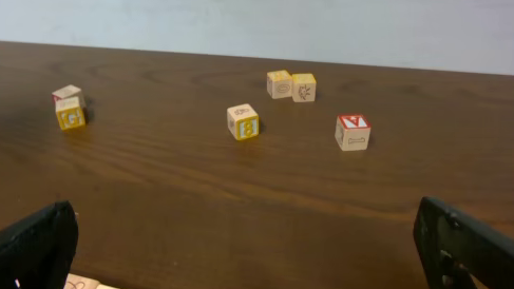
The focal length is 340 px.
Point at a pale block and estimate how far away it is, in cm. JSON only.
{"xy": [280, 79], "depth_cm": 48.2}
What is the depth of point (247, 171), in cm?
36.5
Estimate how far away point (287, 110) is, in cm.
46.8
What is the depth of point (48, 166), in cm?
38.7
